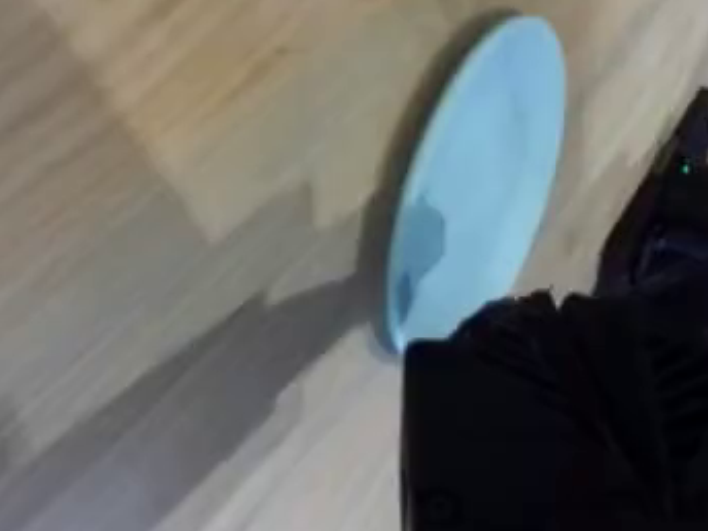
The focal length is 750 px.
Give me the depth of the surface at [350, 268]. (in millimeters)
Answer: around 195 mm
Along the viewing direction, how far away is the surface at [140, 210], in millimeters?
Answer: around 128 mm
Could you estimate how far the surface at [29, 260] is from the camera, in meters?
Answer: around 0.113 m
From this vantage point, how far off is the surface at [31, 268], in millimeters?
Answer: around 114 mm
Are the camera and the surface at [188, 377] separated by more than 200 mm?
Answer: no
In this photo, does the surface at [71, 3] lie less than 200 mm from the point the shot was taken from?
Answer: yes
